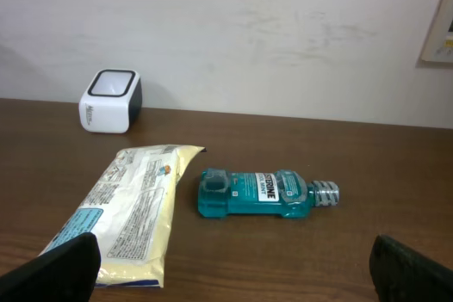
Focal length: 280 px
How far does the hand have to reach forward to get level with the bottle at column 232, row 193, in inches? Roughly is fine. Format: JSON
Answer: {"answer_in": 8}
